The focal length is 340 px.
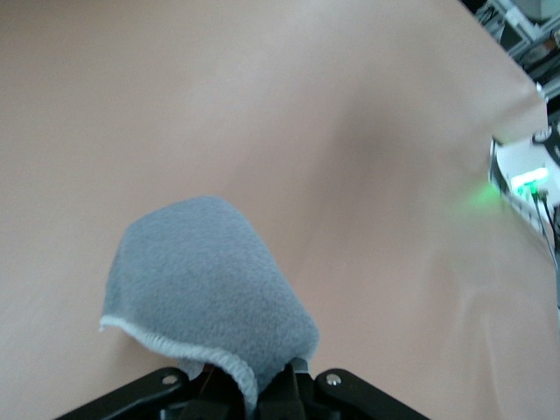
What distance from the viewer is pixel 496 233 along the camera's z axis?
0.749m

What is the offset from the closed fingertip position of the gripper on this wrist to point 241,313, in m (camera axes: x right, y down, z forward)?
(-0.005, -0.025, -0.036)

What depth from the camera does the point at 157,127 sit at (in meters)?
0.434

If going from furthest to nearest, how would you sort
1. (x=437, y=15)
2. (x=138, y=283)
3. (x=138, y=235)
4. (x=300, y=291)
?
1. (x=437, y=15)
2. (x=300, y=291)
3. (x=138, y=235)
4. (x=138, y=283)

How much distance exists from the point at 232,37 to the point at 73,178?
0.350 metres

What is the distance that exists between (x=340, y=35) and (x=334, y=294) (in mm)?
562

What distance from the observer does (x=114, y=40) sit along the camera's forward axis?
0.446 metres

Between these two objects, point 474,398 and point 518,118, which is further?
point 518,118

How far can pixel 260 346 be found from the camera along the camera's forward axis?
11.7 cm

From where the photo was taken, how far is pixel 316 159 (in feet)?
1.815

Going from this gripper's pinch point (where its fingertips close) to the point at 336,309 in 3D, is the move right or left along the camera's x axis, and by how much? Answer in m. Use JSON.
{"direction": "right", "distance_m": 0.084}

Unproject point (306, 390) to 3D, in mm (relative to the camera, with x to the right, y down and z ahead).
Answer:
(8, 59, 112)

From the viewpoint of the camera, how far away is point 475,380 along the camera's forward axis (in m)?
0.551

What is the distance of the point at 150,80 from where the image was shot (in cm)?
45.1

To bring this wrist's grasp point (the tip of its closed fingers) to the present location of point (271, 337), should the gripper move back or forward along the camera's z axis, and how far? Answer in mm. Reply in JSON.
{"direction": "back", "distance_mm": 44}

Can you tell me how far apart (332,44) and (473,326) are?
0.609 metres

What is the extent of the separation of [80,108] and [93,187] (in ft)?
0.335

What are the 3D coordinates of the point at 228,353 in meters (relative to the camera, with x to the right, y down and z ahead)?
(-0.018, 0.047, 0.114)

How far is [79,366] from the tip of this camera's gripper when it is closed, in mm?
239

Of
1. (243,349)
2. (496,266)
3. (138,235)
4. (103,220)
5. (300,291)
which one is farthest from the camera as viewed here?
(496,266)

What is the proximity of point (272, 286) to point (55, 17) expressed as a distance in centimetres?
48.0

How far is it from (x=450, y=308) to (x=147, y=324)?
581 millimetres

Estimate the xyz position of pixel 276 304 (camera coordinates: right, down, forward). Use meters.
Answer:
(-0.002, 0.035, 0.131)

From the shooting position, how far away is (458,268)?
636mm

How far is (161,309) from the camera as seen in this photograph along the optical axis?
135 millimetres

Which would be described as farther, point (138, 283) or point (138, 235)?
point (138, 235)

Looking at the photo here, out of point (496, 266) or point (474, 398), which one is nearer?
point (474, 398)
